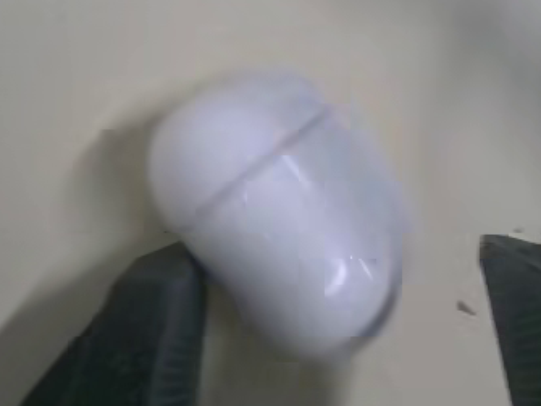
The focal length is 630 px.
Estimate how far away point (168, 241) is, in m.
0.098
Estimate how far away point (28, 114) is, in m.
0.095
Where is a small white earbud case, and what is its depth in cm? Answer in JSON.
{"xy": [275, 209], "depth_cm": 8.7}
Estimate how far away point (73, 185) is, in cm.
9.5
